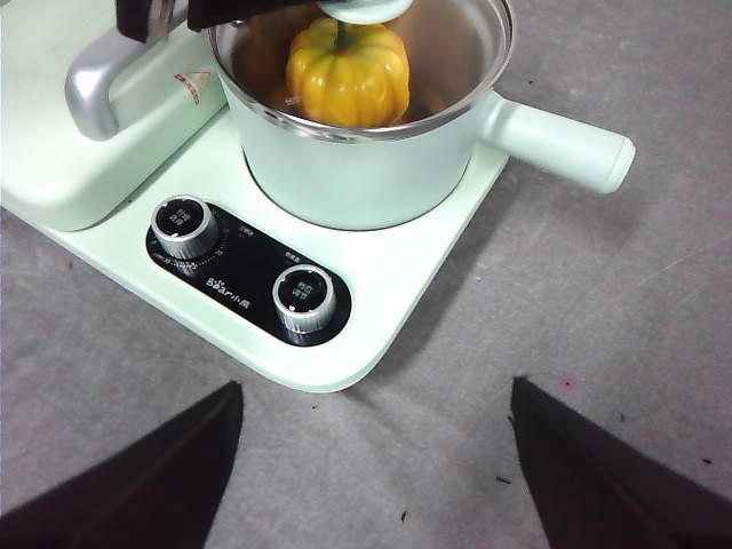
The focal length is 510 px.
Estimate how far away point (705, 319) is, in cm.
35.9
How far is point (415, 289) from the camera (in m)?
0.302
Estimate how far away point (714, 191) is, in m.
0.411
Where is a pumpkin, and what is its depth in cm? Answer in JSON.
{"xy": [347, 70], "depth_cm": 31.3}
